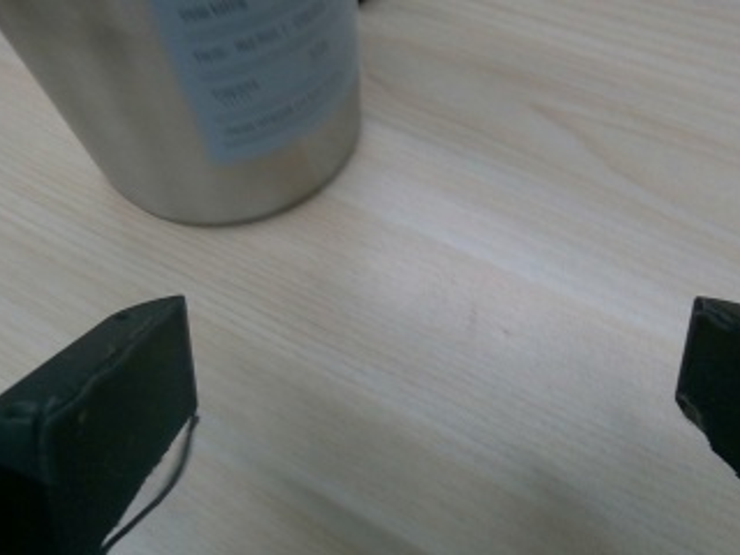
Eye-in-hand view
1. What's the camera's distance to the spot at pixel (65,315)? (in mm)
139 mm.
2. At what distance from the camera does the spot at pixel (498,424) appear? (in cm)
12.3 cm.
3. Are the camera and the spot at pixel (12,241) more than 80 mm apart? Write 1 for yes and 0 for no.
1
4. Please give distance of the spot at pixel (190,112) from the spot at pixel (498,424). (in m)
0.104 m.
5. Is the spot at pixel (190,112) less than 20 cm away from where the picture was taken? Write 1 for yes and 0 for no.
1
